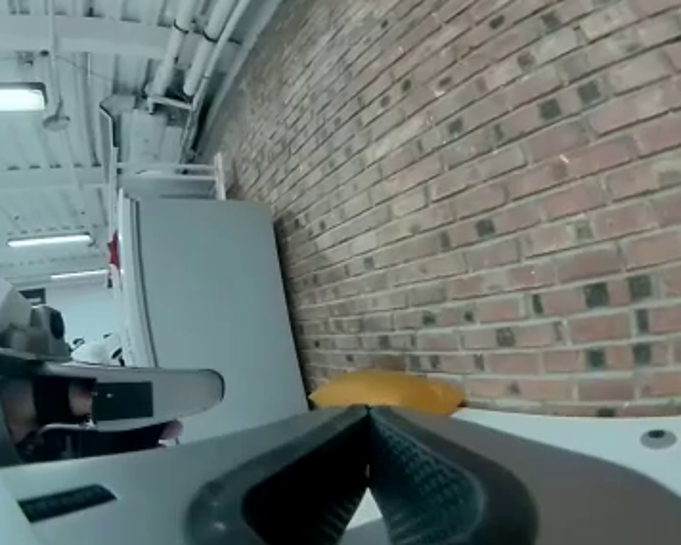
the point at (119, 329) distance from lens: 115.6 centimeters
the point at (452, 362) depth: 64.7 centimeters
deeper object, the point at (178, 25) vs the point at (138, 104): The point at (138, 104)
